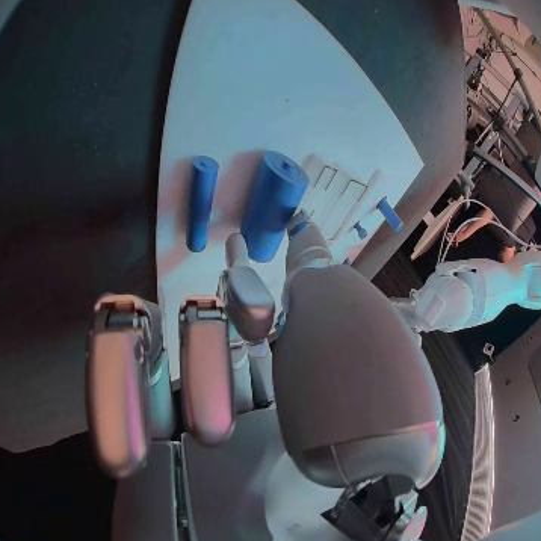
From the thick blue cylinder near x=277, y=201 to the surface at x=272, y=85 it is 55 millimetres.
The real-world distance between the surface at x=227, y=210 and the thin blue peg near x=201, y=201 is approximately 36 millimetres.
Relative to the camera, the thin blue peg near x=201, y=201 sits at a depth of 109 millimetres.
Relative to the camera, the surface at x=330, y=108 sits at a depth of 126 millimetres.
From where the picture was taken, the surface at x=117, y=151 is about 80 millimetres away.
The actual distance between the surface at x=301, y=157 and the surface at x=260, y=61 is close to 70 millimetres.
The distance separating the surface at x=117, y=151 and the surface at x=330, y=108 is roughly 135 millimetres.
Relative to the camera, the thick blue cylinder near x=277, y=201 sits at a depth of 121 millimetres.
